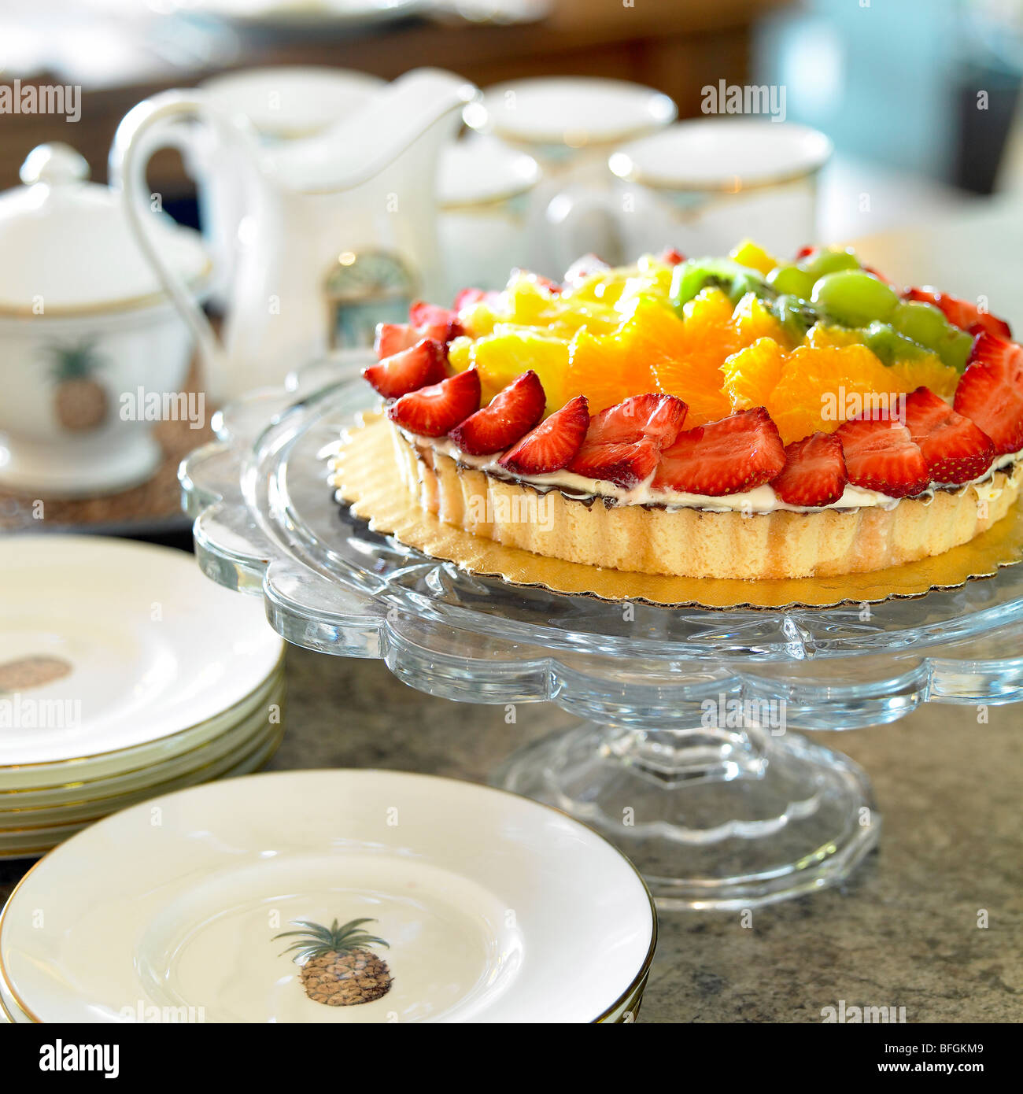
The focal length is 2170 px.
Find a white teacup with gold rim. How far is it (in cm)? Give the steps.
Location: (697, 190)
Opposite edges: (548, 223), (829, 157)
Size in pixels = sqrt((829 - 548)^2 + (223 - 157)^2) = 289 px
Real size ≈ 13.0 cm
Depth = focal length * real size / size in pixels = 2170 * 13.0 / 289 = 97.6 cm
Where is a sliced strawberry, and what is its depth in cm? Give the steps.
Location: (723, 456)
Opposite edges: (653, 478), (781, 439)
Size in pixels = sqrt((781 - 653)^2 + (478 - 439)^2) = 134 px
Real size ≈ 4.0 cm
Depth = focal length * real size / size in pixels = 2170 * 4.0 / 134 = 64.8 cm
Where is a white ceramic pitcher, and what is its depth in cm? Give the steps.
Location: (308, 223)
Opposite edges: (173, 299), (475, 95)
Size in pixels = sqrt((475 - 173)^2 + (299 - 95)^2) = 364 px
Real size ≈ 14.6 cm
Depth = focal length * real size / size in pixels = 2170 * 14.6 / 364 = 87.0 cm
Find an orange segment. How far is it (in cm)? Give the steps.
Location: (827, 389)
Opposite edges: (768, 412), (891, 369)
Size in pixels = sqrt((891 - 768)^2 + (412 - 369)^2) = 130 px
Real size ≈ 4.0 cm
Depth = focal length * real size / size in pixels = 2170 * 4.0 / 130 = 66.8 cm
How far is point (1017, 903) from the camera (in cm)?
68.2
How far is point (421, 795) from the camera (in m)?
0.66
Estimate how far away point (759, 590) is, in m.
0.66
